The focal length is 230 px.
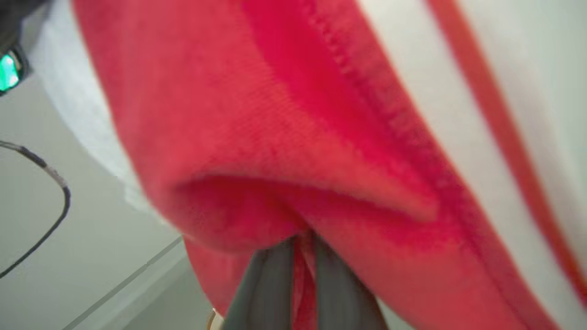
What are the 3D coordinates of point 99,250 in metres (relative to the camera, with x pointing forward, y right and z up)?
(0.518, -0.466, -0.213)

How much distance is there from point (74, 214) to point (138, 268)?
21.8 centimetres

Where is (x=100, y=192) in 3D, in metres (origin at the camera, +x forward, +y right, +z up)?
(0.502, -0.446, -0.070)

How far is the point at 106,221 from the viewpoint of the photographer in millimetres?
520

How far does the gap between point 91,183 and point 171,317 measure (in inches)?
15.66

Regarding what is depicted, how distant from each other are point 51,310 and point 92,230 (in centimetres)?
20.1

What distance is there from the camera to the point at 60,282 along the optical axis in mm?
478

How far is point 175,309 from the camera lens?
1.950 feet

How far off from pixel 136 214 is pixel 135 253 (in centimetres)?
10.8

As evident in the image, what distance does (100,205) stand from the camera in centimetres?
50.6

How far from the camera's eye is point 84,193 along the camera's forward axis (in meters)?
0.484

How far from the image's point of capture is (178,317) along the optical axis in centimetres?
57.8

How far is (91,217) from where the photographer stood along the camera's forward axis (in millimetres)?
497

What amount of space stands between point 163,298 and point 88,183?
378 millimetres

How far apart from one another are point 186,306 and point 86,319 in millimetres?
231

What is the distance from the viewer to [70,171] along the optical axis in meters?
0.469

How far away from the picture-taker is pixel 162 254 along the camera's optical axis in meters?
0.648

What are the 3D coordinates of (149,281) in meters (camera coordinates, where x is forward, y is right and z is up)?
(0.643, -0.423, -0.349)
